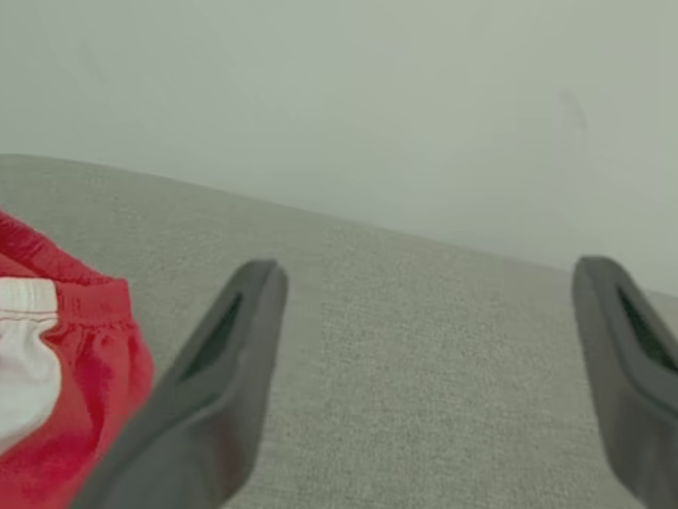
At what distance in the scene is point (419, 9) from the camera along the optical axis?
58.3cm

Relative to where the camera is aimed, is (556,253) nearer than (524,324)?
No

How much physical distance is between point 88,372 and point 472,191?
1.484ft

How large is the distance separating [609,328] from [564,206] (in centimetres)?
59.6

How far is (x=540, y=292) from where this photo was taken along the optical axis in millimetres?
438

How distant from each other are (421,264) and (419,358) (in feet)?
0.338

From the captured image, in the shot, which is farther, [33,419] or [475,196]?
[475,196]

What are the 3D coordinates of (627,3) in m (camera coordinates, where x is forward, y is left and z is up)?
(0.564, -0.237, 0.206)

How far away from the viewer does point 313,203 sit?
2.201 ft

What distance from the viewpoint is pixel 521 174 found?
0.642 metres

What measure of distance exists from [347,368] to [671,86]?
430 millimetres

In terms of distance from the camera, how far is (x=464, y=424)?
0.311 metres

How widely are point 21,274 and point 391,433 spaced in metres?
0.151

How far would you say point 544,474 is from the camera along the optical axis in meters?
0.292

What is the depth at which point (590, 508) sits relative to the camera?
281 mm

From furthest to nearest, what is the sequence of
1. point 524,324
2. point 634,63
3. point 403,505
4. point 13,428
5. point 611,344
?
point 634,63, point 524,324, point 403,505, point 13,428, point 611,344

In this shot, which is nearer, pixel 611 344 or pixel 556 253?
pixel 611 344

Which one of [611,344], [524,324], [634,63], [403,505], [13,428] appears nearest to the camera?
[611,344]

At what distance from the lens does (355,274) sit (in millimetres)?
411

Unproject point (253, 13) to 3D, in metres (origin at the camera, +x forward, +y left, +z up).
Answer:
(0.599, 0.071, 0.200)

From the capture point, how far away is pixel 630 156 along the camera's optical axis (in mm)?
625

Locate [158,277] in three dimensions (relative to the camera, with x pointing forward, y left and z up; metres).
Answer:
(0.369, 0.088, -0.011)

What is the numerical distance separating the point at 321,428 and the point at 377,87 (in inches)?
15.27
